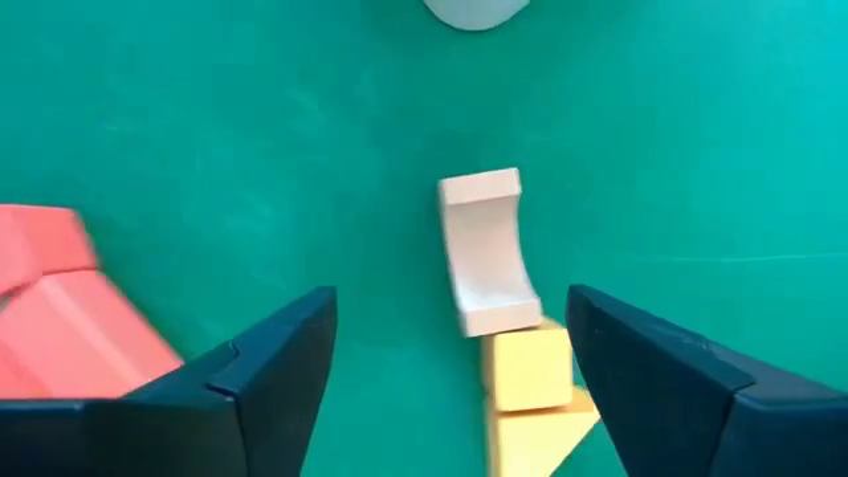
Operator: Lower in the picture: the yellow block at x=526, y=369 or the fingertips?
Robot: The yellow block at x=526, y=369 is lower in the picture.
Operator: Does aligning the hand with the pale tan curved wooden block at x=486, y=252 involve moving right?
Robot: yep
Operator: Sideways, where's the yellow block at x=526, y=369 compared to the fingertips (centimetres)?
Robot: Around 2.9 centimetres to the right.
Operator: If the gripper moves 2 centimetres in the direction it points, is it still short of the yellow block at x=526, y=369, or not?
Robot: yep
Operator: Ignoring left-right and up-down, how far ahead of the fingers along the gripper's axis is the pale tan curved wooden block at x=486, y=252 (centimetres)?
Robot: About 6.9 centimetres.
